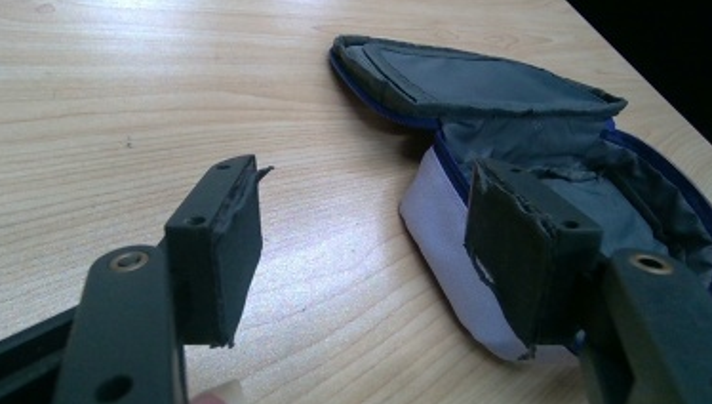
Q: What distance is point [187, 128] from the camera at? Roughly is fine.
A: Approx. 19 centimeters.
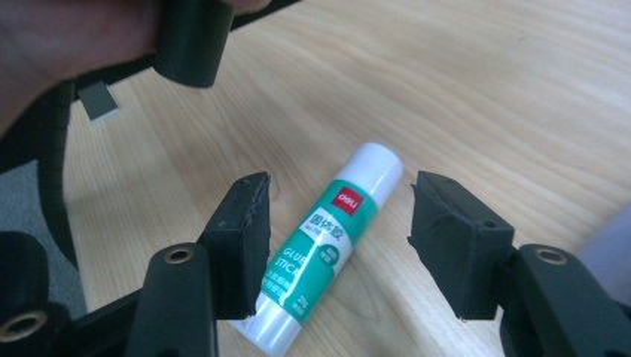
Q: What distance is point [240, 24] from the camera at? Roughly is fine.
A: Approx. 30 centimeters.
